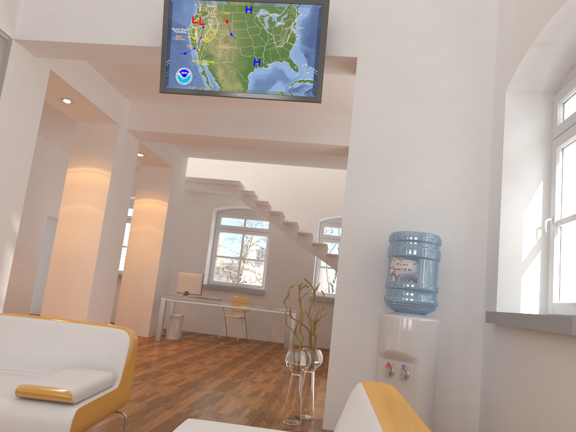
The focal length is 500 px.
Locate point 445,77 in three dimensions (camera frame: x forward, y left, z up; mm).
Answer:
(4097, -1296, 1139)

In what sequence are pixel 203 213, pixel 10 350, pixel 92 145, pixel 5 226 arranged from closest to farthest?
pixel 10 350 → pixel 5 226 → pixel 92 145 → pixel 203 213

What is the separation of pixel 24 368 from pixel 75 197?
425 cm

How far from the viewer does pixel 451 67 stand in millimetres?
4106

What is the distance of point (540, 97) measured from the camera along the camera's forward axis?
3.68 metres

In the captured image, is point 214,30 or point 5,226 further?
point 5,226

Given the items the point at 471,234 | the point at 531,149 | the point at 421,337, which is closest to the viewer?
the point at 421,337

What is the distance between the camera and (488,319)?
3.40 metres

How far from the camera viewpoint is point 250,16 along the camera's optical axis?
162 inches

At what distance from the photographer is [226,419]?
12.1ft

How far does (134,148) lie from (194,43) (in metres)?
3.47

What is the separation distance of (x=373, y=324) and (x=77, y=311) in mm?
4252

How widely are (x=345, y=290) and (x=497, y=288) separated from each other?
1.09 metres

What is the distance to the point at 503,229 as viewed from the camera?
3.54 meters

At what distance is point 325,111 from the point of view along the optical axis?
658cm

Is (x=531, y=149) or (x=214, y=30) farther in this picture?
(x=214, y=30)

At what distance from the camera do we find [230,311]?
1035 centimetres

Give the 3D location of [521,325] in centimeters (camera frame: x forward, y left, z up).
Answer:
(277, -130, -61)

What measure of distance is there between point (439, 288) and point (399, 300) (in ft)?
1.81

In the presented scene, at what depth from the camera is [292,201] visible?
10.6 m

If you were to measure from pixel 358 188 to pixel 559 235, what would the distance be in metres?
1.47

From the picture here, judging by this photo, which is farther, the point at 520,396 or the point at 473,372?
the point at 473,372

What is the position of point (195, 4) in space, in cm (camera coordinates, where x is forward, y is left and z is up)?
(417, 77, 177)
